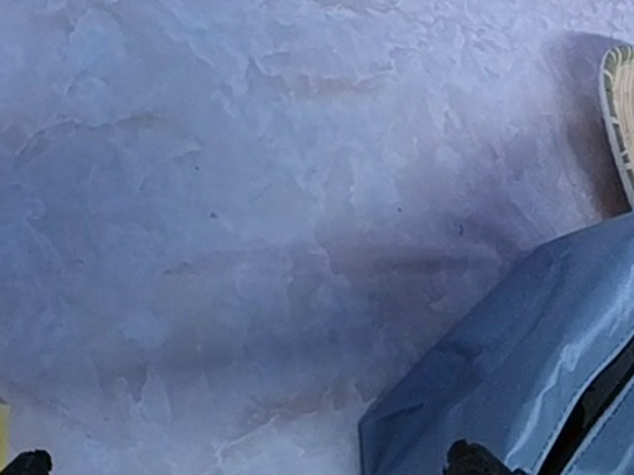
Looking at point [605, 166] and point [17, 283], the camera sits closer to point [17, 283].
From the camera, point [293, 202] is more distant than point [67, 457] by 64 mm.
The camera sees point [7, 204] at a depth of 196 mm.
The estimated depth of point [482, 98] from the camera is 319 mm.
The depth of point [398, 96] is 290 mm.
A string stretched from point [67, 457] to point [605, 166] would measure 353 mm.
